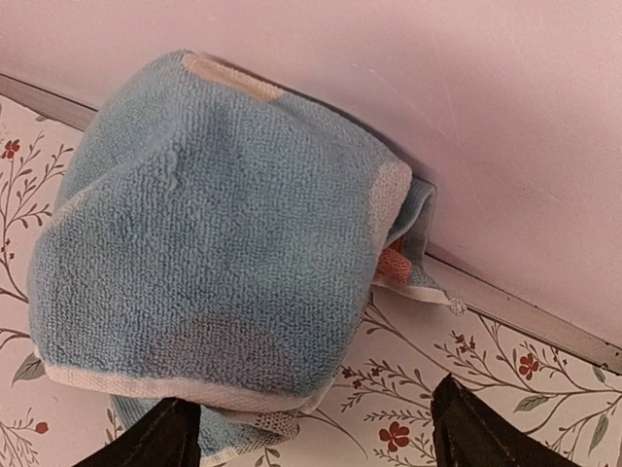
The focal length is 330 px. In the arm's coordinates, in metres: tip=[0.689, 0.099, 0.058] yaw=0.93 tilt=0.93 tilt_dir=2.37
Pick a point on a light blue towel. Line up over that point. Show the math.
Light blue towel: pixel (219, 231)
Going straight down, the gripper lands at: (316, 400)
Offset right in the picture ≈ -0.029 m
Offset up in the picture ≈ 0.044 m
Picture right, in the arm's axes = (cos(yaw), sin(yaw)) = (cos(0.93), sin(0.93)) = (0.598, 0.802)
Picture up, in the arm's axes = (-sin(yaw), cos(yaw)) = (-0.802, 0.598)
Move = offset right · picture right + offset up · picture up = -0.029 · (0.598, 0.802) + 0.044 · (-0.802, 0.598) = (-0.053, 0.003) m
Goal = tip + move = (0.689, 0.099) + (-0.053, 0.003) = (0.636, 0.102) m
Length of the move = √((-0.053)² + 0.003²) = 0.053 m
Already lined up (within 0.02 m)? 0.053 ≥ 0.02, so no
